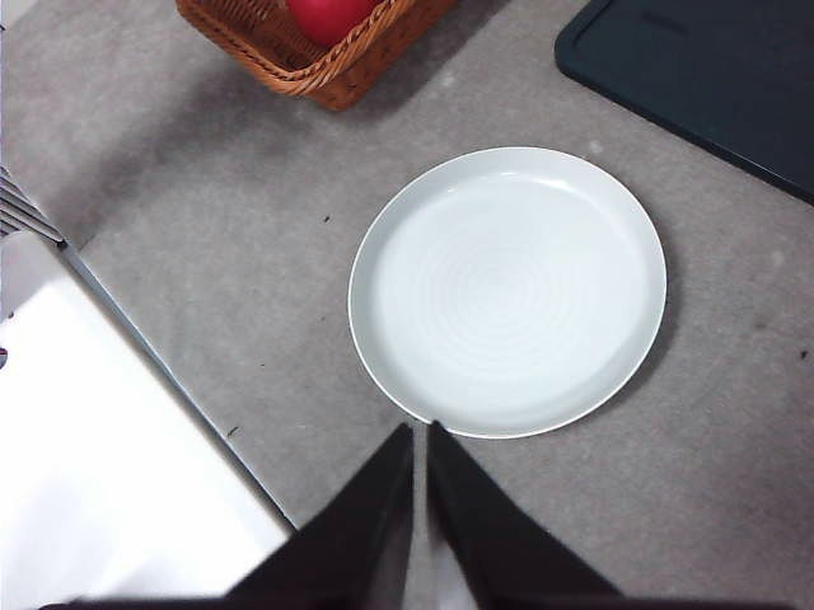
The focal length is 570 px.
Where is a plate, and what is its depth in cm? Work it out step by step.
Position in the image: (506, 292)
Opposite edges: (349, 292), (665, 292)
Size in pixels = 665 − 349 = 316 px
Actual size ≈ 18.4 cm
Distance from the camera = focal length × actual size ÷ size in pixels = 570 × 18.4 ÷ 316 = 33.2 cm
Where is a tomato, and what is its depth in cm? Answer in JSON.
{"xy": [326, 22], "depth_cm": 42.9}
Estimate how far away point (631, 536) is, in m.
0.286
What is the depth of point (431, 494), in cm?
10.8
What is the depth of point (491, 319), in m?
0.345
